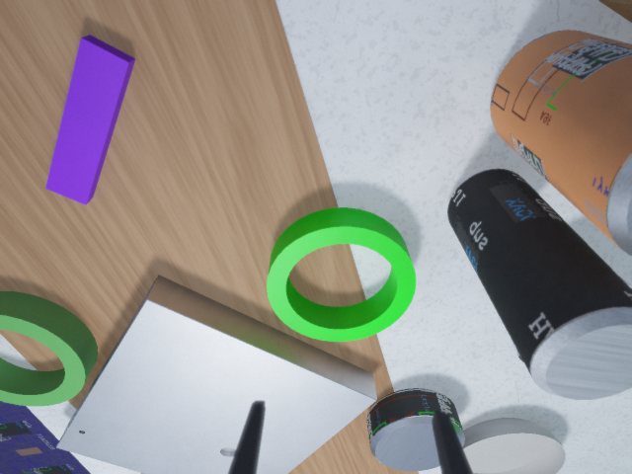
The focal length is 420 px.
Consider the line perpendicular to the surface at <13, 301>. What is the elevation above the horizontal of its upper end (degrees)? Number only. 0
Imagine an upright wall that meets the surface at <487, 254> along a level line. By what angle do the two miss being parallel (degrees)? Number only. 0
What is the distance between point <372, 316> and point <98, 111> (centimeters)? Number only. 21.9
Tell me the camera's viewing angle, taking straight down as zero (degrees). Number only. 33
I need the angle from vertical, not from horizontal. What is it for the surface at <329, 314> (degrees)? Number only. 0
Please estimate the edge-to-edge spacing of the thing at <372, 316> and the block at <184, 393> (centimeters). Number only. 2.8
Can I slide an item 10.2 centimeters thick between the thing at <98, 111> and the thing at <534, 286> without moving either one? yes
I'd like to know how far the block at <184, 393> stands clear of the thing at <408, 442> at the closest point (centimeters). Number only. 2.4
